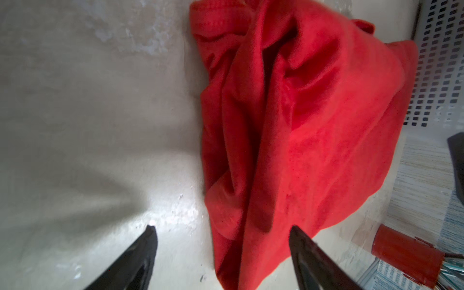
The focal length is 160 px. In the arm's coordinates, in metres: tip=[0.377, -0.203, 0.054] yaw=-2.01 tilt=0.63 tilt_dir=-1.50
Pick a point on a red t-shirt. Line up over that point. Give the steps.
Red t-shirt: at (288, 125)
Going straight down, the gripper lands at: (194, 201)
Offset right in the image ≈ 0.033 m
Offset up in the image ≈ 0.060 m
Image right, in the arm's axes = (cos(yaw), sin(yaw)) = (cos(-2.01), sin(-2.01)) = (-0.425, -0.905)
Image up, in the arm's axes = (-sin(yaw), cos(yaw)) = (0.905, -0.425)
Move = offset right * image right + offset up * image up = 0.033 * (-0.425, -0.905) + 0.060 * (0.905, -0.425) = (0.040, -0.055) m
New position = tip + move = (0.377, -0.203) + (0.040, -0.055) = (0.417, -0.258) m
Length of the move = sqrt(0.040^2 + (-0.055)^2) = 0.068 m
Already lined up (within 0.02 m)? 0.068 >= 0.02, so no
